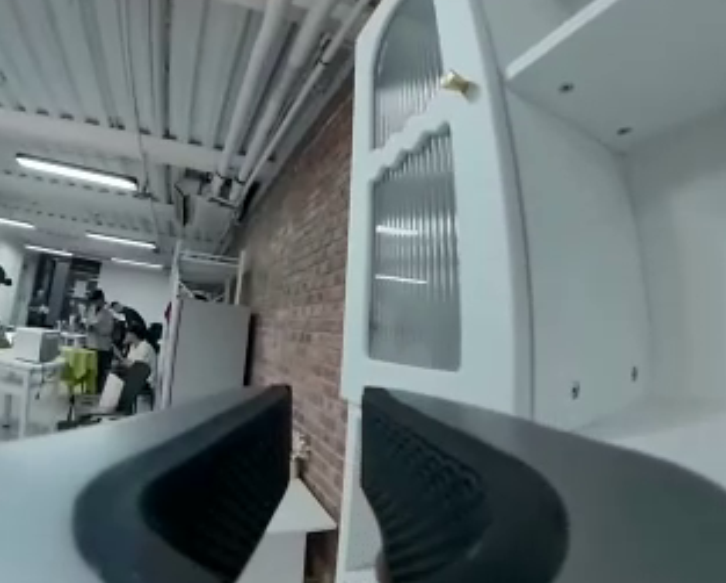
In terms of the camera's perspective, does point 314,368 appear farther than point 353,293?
Yes

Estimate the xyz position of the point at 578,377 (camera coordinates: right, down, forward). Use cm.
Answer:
(18.1, 7.7, 27.9)

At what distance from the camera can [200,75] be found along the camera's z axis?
5.956ft

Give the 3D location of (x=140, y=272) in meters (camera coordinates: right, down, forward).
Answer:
(-2.786, -0.145, 3.911)

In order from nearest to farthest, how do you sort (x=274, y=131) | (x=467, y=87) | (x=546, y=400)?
1. (x=546, y=400)
2. (x=467, y=87)
3. (x=274, y=131)

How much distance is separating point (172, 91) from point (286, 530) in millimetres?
2544

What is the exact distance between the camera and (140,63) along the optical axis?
1.62m

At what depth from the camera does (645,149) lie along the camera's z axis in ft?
1.12

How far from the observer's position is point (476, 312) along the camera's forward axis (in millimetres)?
281

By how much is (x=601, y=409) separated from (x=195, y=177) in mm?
3638

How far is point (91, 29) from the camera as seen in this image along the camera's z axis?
128.9 cm

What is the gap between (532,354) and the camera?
25.5 centimetres

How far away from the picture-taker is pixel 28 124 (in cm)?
196.5

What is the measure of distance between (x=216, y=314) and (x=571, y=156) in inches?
89.50

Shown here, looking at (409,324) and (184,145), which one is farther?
(184,145)

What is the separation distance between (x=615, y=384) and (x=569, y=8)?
21.05 inches

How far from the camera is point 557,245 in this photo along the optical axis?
0.928 ft

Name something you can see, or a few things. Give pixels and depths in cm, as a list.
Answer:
- door [416,214]: 38.5 cm
